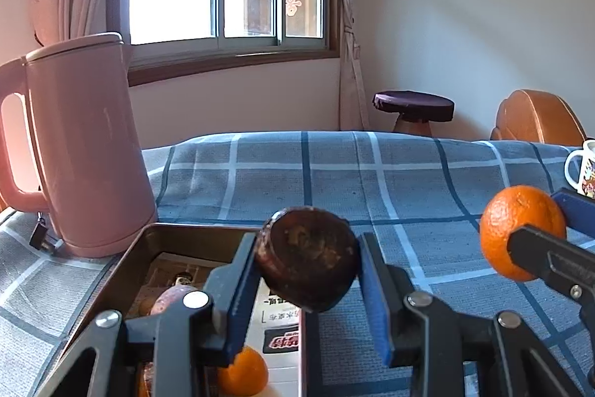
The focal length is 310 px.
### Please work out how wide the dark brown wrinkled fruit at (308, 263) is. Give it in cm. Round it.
4 cm

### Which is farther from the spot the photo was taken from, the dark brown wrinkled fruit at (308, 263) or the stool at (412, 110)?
the stool

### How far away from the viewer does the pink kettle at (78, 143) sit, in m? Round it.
0.24 m

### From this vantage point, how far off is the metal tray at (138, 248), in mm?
235 mm

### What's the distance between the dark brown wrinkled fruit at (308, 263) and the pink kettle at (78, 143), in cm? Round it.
27 cm

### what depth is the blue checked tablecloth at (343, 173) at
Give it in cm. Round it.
42 cm

